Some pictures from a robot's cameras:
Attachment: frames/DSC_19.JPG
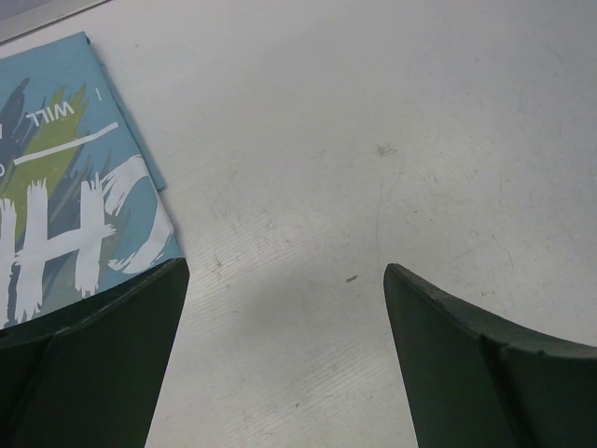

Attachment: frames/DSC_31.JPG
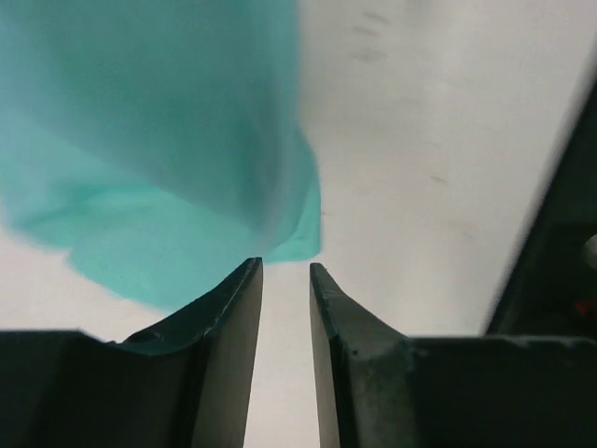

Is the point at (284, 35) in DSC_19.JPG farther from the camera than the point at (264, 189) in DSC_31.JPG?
yes

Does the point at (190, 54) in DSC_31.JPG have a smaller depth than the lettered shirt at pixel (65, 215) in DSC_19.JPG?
yes

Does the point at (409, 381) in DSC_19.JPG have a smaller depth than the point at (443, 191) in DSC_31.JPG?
yes

